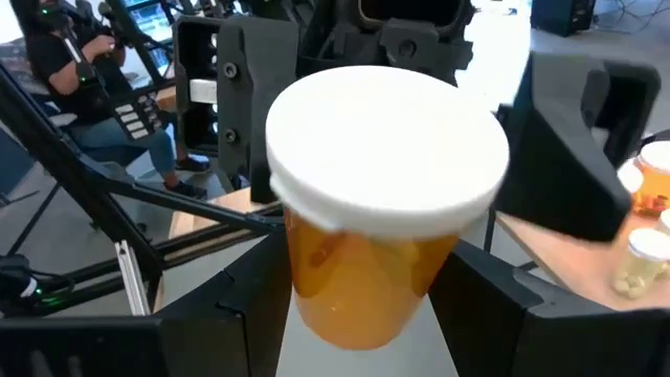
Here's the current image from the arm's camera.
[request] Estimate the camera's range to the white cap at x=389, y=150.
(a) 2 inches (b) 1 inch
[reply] (a) 2 inches
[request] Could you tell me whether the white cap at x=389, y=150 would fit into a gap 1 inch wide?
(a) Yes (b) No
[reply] (b) No
